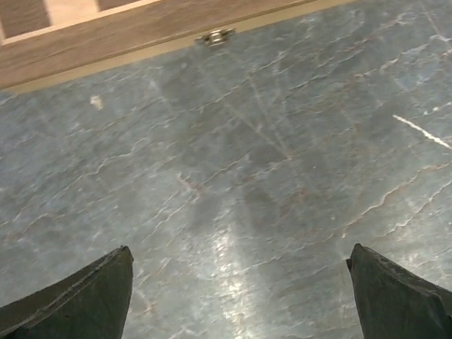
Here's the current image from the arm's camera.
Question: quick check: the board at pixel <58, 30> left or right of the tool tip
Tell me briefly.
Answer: Pretty sure it's left.

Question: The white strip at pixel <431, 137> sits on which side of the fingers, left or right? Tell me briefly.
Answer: I'm going with right.

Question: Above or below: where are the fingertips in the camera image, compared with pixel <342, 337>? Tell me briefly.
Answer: The fingertips appear above pixel <342, 337> in the camera image.

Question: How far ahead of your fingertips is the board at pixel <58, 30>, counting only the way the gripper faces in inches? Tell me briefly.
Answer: I'd say 6.3 inches.

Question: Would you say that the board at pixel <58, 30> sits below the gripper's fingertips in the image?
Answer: No.

